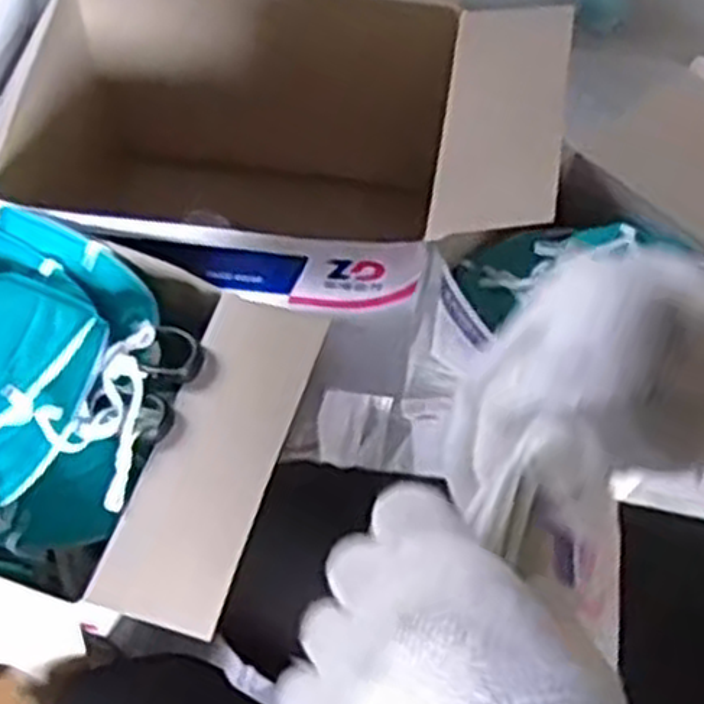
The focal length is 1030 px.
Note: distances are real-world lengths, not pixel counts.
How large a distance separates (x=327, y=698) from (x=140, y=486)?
0.269 m

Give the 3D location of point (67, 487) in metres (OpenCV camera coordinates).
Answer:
(-0.159, 0.076, 0.566)

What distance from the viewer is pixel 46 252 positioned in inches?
23.93

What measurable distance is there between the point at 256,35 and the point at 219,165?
14.5 centimetres

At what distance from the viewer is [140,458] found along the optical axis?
1.736 feet

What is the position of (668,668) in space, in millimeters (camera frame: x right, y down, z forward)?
(125, 126, 406)

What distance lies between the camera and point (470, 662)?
260mm

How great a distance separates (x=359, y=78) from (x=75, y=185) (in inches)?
10.09

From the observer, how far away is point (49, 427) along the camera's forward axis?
0.540 metres

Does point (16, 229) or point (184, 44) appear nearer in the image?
point (16, 229)

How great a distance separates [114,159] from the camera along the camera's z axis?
2.796ft

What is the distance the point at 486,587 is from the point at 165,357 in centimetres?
33.0

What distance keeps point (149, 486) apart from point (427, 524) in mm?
254

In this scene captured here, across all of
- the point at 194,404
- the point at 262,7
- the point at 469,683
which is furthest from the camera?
the point at 262,7

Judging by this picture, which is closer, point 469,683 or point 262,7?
point 469,683

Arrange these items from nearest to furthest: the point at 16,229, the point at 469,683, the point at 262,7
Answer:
the point at 469,683 → the point at 16,229 → the point at 262,7

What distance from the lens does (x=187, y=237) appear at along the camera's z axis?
60.9cm

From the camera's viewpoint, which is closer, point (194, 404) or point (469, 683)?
point (469, 683)

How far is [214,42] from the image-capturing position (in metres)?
0.747

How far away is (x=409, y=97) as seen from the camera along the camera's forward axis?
2.548 ft

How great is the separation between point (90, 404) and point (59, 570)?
0.358ft

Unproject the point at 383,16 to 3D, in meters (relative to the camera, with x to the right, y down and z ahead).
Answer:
(0.021, -0.225, 0.719)

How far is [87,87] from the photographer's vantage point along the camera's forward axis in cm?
81.3
